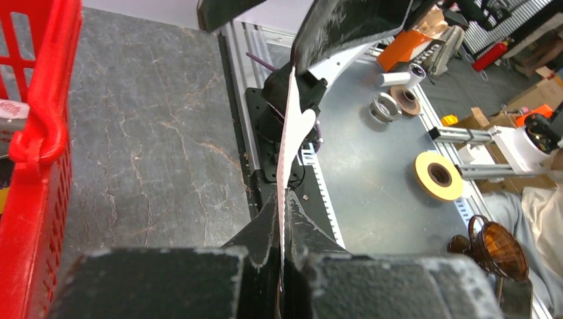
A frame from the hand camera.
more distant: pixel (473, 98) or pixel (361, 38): pixel (473, 98)
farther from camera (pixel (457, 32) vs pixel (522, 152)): pixel (457, 32)
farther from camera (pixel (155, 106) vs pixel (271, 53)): pixel (271, 53)
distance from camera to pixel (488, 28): 120 inches
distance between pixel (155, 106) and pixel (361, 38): 15 inches
